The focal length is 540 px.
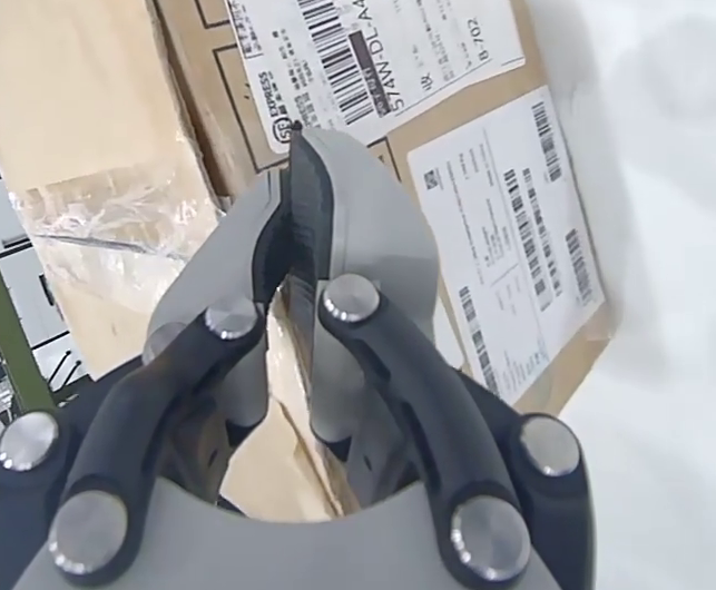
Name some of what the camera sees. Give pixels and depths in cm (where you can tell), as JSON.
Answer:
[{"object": "crumpled tape", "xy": [107, 215]}, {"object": "box", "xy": [85, 47], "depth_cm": 14.2}]

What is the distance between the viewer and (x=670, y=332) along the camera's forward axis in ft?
0.81

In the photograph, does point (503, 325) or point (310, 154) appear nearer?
point (310, 154)

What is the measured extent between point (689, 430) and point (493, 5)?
210mm

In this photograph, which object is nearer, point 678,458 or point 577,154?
point 577,154

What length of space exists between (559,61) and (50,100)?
0.21 metres

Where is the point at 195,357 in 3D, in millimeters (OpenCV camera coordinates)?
(-24, 9, 79)

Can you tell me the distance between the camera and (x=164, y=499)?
65 mm

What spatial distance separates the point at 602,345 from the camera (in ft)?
0.84

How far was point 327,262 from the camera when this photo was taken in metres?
0.10

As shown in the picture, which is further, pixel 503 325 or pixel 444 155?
pixel 503 325

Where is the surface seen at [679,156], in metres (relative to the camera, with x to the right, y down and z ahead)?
(0.122, -0.051, 0.202)

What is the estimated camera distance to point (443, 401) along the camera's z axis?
0.08m

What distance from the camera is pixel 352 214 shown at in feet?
0.33

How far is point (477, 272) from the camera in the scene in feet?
0.64

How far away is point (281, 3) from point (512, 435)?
117 mm

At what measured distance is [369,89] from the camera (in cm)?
15.4

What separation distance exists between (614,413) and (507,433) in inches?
9.46
